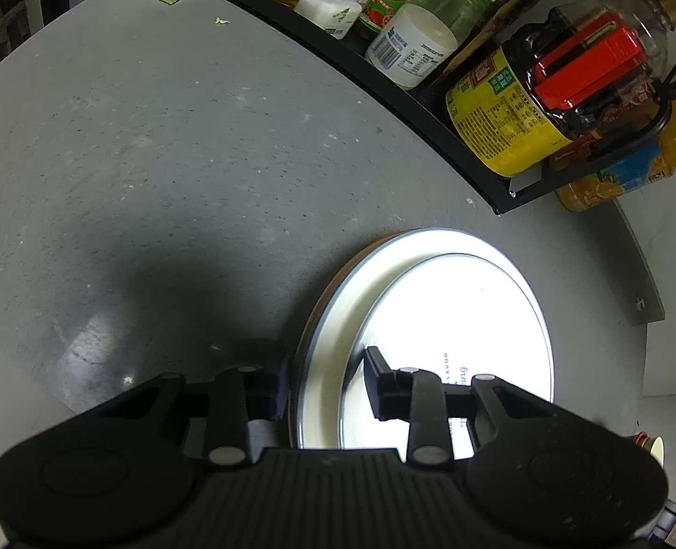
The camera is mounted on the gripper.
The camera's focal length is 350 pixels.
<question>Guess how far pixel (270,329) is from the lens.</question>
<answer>17.9 cm</answer>
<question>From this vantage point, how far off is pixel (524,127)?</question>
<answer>20.7 cm</answer>
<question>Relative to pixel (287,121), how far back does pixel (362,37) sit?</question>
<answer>3.8 cm</answer>
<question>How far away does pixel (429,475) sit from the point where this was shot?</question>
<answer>5.4 cm</answer>
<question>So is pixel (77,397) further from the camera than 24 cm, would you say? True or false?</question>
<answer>false</answer>
